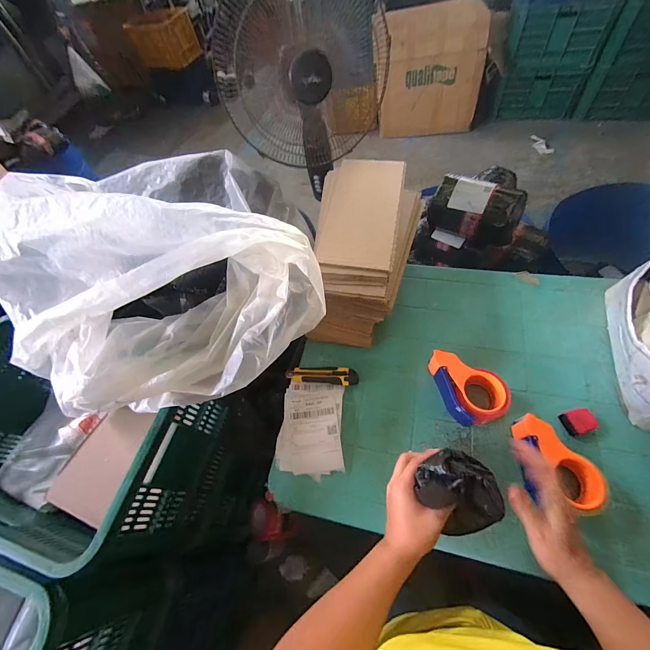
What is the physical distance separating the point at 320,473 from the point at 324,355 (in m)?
0.248

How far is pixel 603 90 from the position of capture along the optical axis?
1891 millimetres

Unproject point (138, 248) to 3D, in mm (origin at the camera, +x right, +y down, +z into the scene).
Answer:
(-295, -121, 499)

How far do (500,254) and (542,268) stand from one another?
142mm

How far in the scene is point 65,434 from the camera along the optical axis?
0.737 metres

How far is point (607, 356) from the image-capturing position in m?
0.667

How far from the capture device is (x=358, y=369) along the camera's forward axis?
709 millimetres

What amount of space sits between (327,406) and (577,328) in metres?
0.587

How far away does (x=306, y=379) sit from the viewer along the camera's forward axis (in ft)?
2.318

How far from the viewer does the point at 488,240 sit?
2.982ft

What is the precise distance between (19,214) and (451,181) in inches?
38.31

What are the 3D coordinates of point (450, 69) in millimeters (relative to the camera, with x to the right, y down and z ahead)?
(761, -1547, 1908)

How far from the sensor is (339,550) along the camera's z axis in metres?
1.131

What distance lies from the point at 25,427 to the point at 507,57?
9.780ft

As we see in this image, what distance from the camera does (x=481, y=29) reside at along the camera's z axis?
5.595 ft

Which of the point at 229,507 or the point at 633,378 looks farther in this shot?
the point at 229,507

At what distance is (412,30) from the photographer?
1.836m

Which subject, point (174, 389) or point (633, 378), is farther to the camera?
point (633, 378)

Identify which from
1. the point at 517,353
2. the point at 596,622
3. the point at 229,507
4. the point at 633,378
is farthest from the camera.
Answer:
the point at 229,507

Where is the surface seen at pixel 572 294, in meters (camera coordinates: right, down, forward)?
(0.585, -0.071, 0.744)

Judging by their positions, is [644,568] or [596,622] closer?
[596,622]

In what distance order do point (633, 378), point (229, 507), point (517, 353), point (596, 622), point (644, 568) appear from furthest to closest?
point (229, 507) > point (517, 353) > point (633, 378) > point (644, 568) > point (596, 622)

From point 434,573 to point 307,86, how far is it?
1.472 m
